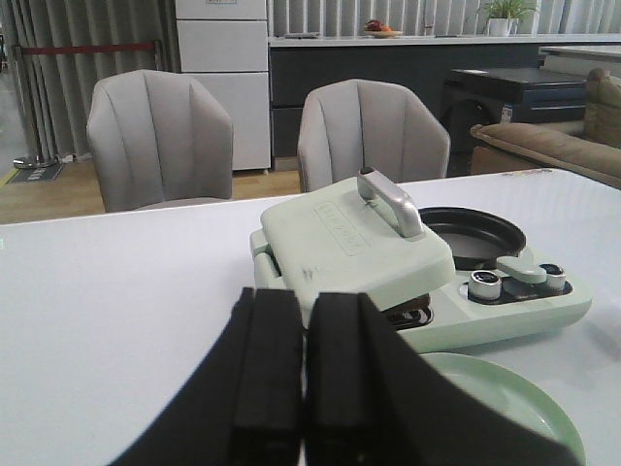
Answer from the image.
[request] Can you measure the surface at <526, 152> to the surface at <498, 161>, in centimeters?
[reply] ~13.6 cm
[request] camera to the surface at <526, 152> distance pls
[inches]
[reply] ~68.9 in
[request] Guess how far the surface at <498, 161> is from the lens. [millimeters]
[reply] ~1872 mm
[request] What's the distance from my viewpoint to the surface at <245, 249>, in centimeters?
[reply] ~76.6 cm
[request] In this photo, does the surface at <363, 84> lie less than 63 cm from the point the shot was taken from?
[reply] no
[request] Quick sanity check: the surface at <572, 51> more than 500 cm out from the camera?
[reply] no
